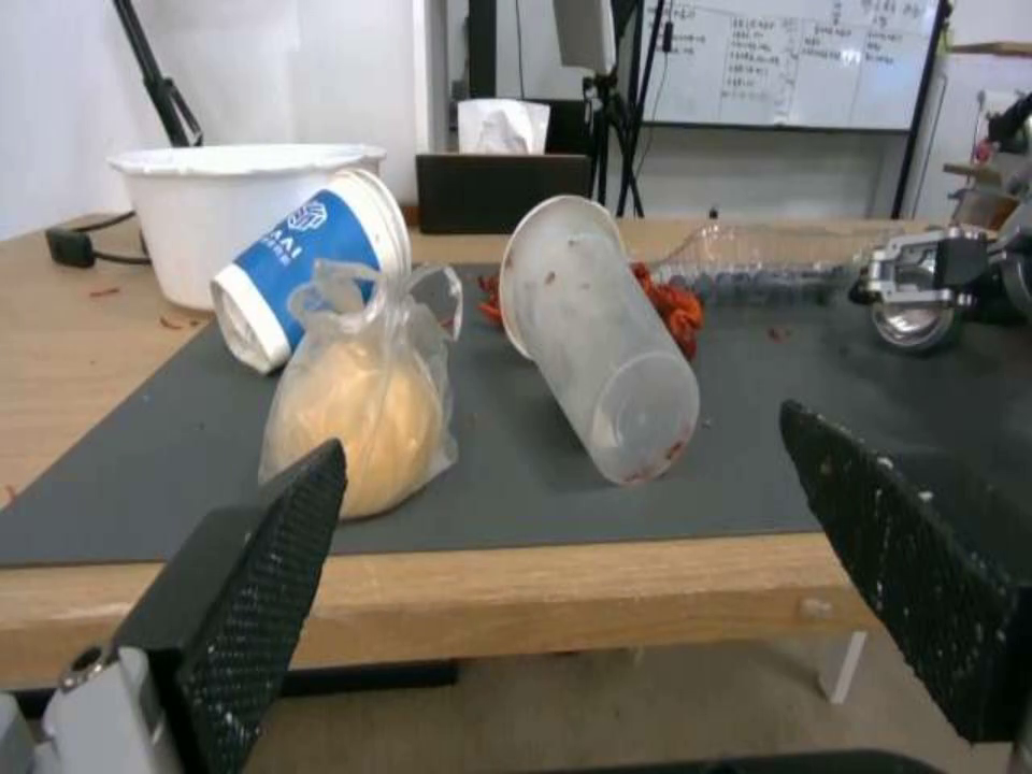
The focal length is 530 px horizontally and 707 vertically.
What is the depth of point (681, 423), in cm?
24.8
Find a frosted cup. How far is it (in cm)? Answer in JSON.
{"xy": [578, 315], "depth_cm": 26.7}
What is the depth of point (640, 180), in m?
2.731
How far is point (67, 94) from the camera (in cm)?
70.2
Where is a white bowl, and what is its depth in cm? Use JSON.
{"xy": [210, 200], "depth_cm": 38.7}
